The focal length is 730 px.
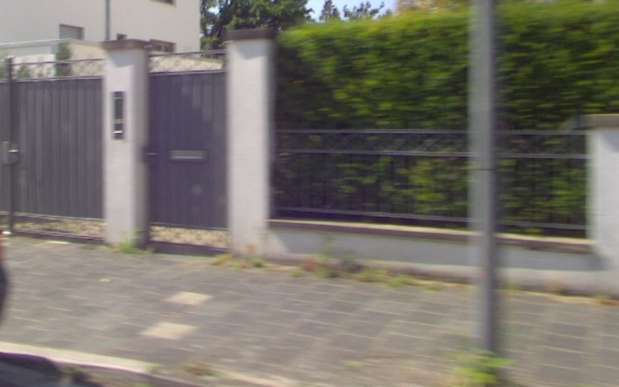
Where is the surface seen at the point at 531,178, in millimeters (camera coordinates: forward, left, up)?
(6716, -1858, 139)

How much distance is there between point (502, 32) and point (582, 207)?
9.36 feet

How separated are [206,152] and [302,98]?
1169 mm

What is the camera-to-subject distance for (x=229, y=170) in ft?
25.0

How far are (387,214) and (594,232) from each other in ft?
5.55

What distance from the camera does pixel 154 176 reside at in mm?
7967

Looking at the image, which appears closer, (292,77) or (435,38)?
(435,38)

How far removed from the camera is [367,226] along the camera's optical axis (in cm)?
713

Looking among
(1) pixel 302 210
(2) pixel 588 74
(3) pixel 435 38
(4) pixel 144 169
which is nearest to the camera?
(2) pixel 588 74

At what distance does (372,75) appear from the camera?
706 cm

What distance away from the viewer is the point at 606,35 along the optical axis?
643cm

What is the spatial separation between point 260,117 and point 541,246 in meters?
2.72

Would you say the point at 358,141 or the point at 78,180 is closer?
the point at 358,141

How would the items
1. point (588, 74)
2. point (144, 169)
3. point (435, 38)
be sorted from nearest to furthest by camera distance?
1. point (588, 74)
2. point (435, 38)
3. point (144, 169)

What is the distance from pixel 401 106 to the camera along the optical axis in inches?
276

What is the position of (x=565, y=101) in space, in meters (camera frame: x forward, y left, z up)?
(6.52, -2.09, 0.75)

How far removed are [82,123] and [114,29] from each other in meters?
15.1

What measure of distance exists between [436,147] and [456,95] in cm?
58

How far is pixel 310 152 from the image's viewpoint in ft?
23.9

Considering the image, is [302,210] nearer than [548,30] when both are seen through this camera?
No

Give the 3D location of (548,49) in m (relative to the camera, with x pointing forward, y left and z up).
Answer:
(6.58, -1.99, 1.19)

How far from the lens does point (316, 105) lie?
24.1 feet

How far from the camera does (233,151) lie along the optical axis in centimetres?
742
